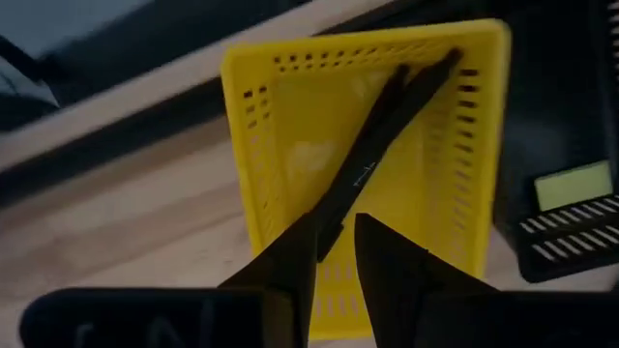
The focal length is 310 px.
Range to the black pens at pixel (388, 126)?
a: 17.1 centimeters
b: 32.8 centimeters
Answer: a
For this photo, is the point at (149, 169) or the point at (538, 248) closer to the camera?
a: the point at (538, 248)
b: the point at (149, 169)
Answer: a
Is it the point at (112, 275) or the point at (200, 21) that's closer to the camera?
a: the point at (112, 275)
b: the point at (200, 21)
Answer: b
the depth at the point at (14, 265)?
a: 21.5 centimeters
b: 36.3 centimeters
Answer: a
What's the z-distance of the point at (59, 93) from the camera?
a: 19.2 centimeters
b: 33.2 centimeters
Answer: a
